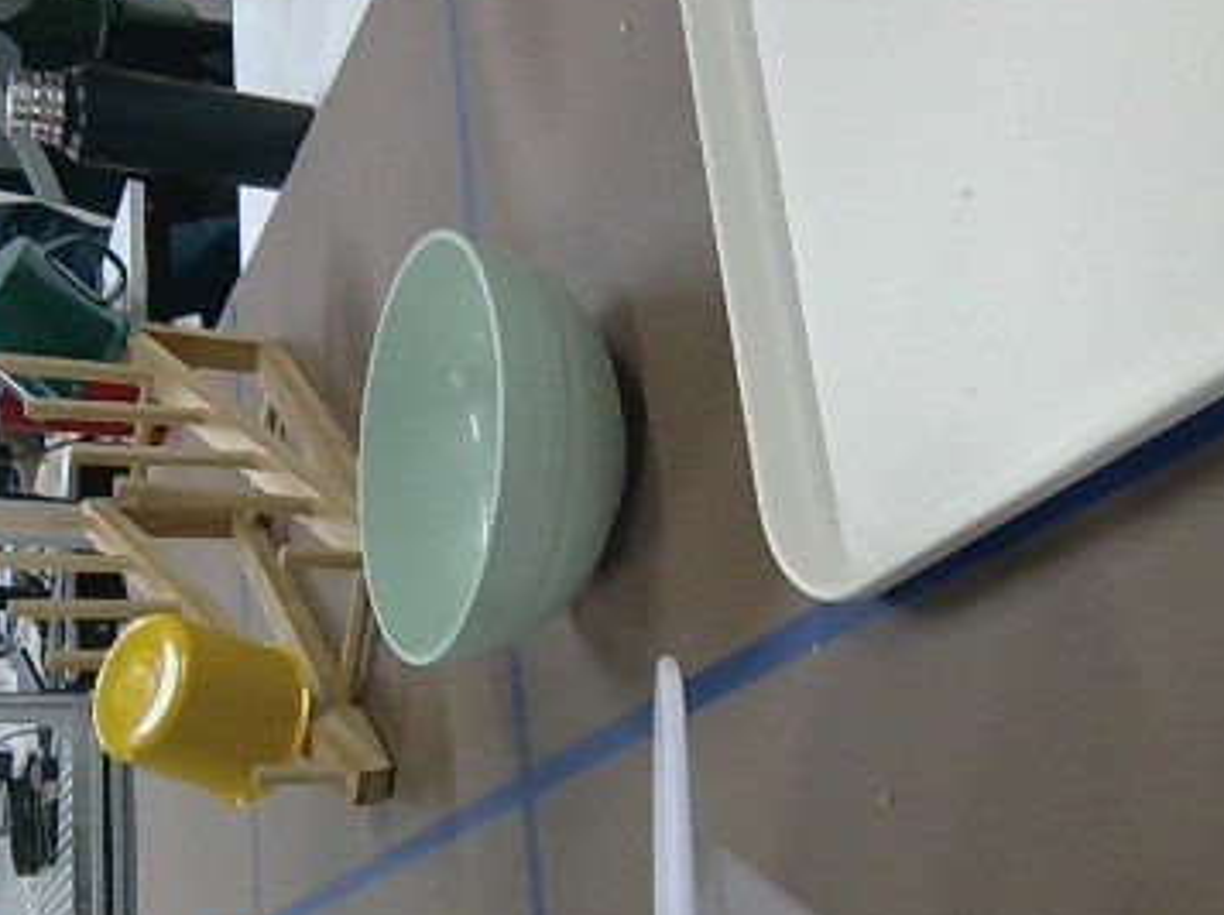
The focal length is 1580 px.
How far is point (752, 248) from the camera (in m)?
0.41
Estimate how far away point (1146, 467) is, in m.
0.29
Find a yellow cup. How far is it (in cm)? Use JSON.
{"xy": [204, 707], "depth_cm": 67.3}
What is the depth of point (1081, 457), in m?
0.29
